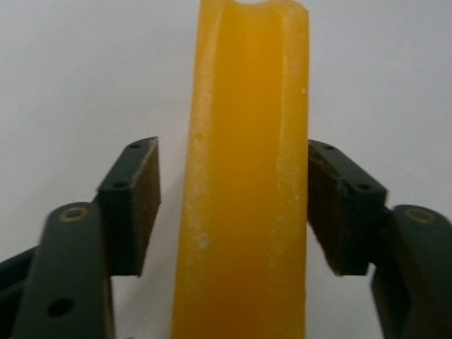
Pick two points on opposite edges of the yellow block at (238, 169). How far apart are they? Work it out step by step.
Actual span ≈ 3.2 cm
Endpoints: (187, 168), (307, 171)
Apparent span = √((307 - 187)² + (171 - 168)²) = 120 px
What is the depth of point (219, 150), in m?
0.08
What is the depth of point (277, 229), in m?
0.08
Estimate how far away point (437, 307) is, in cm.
5.0
